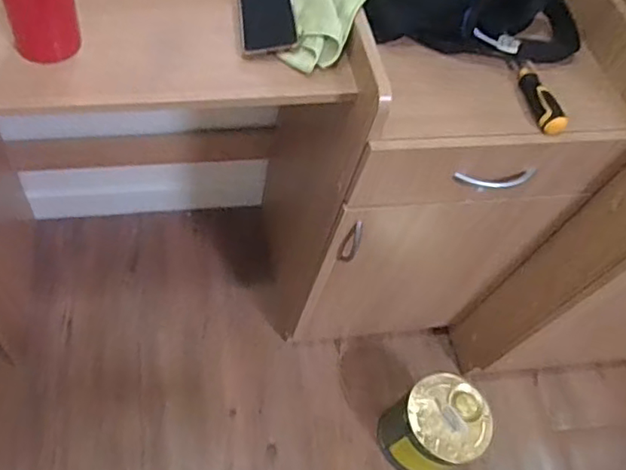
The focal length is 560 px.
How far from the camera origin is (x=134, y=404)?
116.5 cm

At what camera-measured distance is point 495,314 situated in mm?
1218

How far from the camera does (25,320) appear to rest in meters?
1.213

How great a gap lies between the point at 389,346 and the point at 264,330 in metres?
0.303

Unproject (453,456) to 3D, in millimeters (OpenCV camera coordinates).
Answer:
(245, 404, 1080)

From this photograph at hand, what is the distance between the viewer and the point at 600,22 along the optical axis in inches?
34.48

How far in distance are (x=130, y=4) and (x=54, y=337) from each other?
30.95 inches

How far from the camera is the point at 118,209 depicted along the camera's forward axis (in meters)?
1.396

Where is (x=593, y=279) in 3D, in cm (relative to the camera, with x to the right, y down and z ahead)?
(43.9, 7.0, 98.5)

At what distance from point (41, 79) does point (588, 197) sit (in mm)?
831

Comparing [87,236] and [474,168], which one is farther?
[87,236]

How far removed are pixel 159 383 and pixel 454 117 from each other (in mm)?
824

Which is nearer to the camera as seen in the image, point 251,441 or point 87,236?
point 251,441

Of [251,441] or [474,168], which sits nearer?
[474,168]

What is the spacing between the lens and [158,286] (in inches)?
52.83

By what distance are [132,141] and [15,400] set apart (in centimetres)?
63.7

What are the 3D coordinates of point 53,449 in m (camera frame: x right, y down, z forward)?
(-0.537, 0.443, 1.092)

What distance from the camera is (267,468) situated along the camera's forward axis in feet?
3.861

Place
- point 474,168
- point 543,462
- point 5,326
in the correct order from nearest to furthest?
point 474,168
point 5,326
point 543,462

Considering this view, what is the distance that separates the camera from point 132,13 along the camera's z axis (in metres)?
0.770

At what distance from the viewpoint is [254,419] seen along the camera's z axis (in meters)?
1.216

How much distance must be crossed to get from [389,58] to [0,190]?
911 mm

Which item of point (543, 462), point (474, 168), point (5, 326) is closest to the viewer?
point (474, 168)
